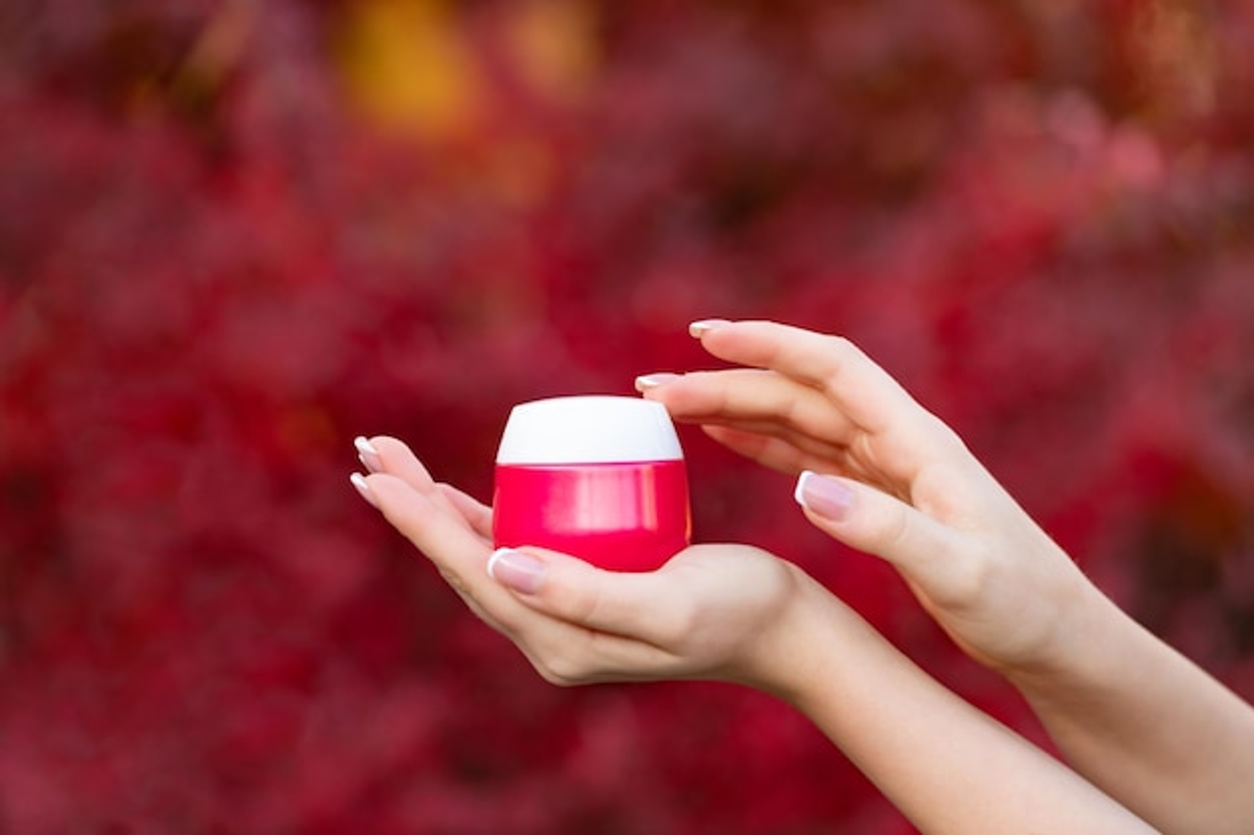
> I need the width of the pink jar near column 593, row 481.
Around 0.067 m.
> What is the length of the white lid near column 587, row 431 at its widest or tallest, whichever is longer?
Around 0.059 m.
